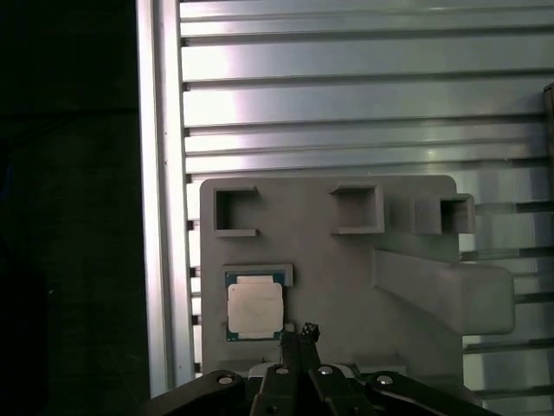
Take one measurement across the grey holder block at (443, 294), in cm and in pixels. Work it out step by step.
Real size ≈ 2.7 cm
Endpoints: (440, 319), (448, 263)
Size in the image = sqrt((448 - 440)^2 + (319 - 263)^2) = 57 px
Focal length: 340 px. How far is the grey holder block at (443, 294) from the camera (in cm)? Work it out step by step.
Distance from the camera = focal length * real size / size in the image = 340 * 2.7 / 57 = 16.1 cm
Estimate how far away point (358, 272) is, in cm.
28.7
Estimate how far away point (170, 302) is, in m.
0.292
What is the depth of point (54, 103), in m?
1.126
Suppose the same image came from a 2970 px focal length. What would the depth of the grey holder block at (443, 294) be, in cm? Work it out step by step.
Distance from the camera = focal length * real size / size in the image = 2970 * 2.7 / 57 = 140.7 cm
